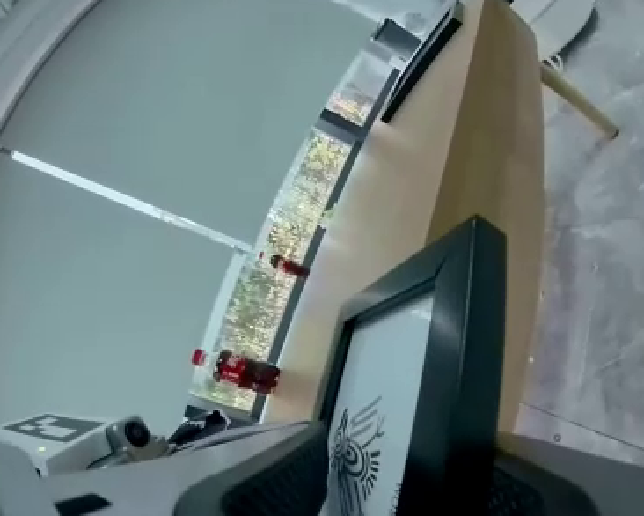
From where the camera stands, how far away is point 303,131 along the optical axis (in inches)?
54.44

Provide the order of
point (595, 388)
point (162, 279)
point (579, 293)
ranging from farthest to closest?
point (162, 279), point (579, 293), point (595, 388)

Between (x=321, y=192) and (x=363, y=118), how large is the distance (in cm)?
60.1

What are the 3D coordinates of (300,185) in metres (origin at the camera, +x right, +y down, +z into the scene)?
(-0.130, -0.408, 1.527)

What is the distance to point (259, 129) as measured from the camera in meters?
1.348

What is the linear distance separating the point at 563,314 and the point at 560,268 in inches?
4.41

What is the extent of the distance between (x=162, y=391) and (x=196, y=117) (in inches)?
52.82

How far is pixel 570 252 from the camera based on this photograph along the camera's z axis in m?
0.424

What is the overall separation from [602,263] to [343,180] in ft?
4.280

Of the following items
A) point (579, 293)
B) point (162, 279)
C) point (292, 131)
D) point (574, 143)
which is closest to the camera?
point (579, 293)

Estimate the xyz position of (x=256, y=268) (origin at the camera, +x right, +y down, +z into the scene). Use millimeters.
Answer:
(-347, 52, 1418)

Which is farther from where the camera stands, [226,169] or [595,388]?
[226,169]

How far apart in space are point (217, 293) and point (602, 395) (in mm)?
1371

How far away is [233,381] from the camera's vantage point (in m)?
0.454

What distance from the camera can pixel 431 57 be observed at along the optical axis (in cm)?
32.6

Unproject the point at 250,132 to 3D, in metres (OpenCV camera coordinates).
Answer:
(-0.375, -0.633, 1.338)

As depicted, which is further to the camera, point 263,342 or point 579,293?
point 263,342

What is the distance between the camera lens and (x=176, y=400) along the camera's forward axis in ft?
3.770

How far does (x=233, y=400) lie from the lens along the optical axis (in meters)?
1.326

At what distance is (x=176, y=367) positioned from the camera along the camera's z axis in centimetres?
116.9

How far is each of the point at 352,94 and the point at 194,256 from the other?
4.905ft

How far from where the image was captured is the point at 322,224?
1338 mm

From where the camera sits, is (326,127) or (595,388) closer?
(595,388)
